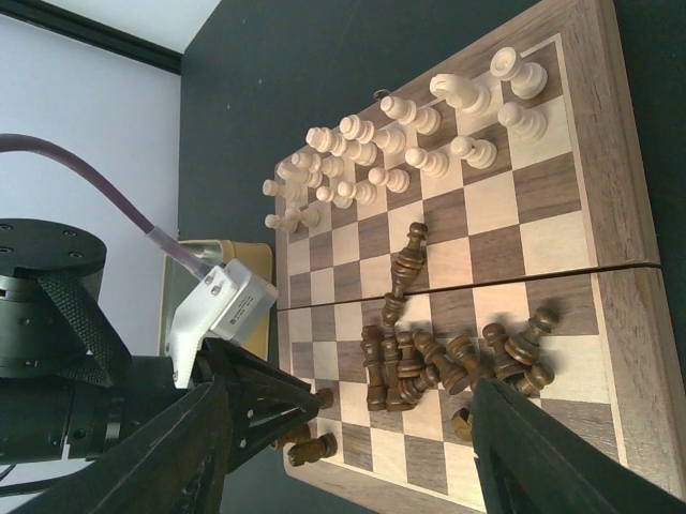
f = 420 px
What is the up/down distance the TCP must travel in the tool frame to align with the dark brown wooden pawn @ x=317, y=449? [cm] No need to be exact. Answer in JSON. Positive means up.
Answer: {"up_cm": -19}
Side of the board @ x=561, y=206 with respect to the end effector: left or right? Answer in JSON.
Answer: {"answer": "right"}
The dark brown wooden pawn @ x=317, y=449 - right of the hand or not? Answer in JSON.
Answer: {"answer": false}
